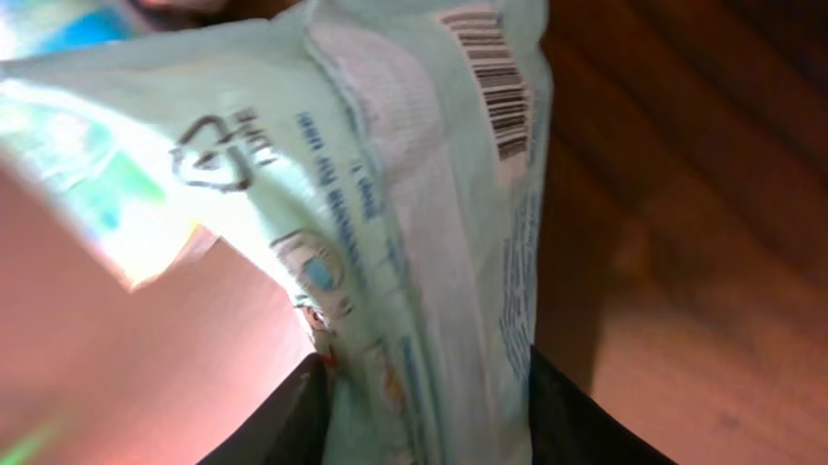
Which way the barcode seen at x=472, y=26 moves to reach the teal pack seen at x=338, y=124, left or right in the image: left.
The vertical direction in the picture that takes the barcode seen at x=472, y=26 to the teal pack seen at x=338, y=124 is down.
